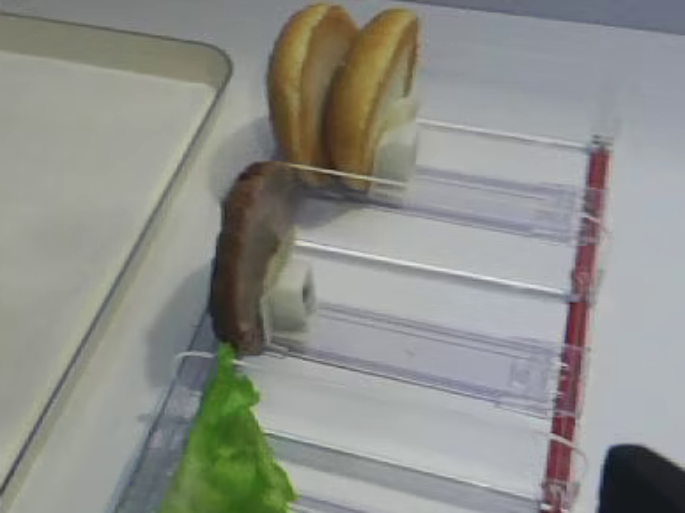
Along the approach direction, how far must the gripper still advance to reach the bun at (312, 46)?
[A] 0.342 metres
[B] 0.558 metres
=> A
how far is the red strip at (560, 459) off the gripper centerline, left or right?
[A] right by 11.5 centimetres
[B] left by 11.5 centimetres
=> A
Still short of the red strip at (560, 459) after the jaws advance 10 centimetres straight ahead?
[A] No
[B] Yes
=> B
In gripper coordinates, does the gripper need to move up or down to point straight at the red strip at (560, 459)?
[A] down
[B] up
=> A
